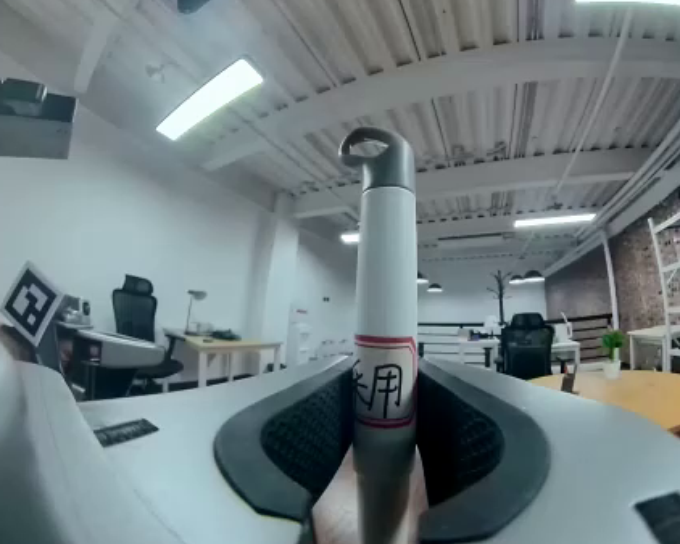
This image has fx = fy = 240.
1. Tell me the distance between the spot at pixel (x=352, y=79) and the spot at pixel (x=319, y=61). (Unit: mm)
My estimate is 365 millimeters.
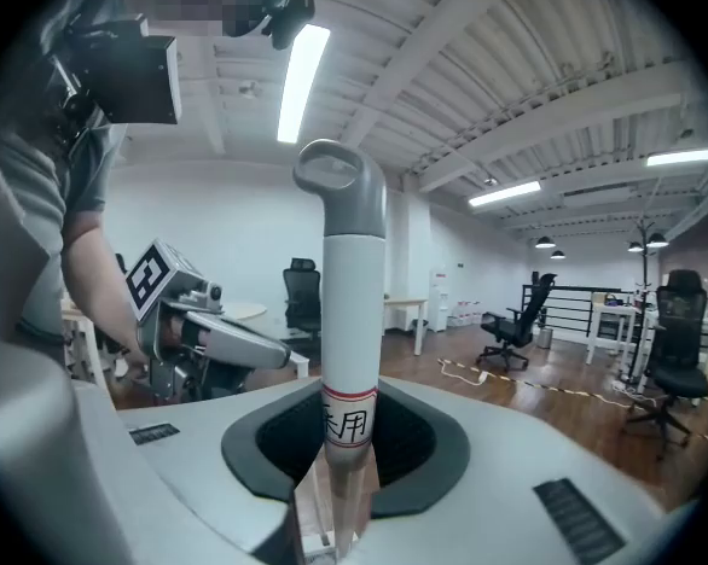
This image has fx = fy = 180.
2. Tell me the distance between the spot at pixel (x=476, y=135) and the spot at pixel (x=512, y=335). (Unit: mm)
My estimate is 2993 millimeters.
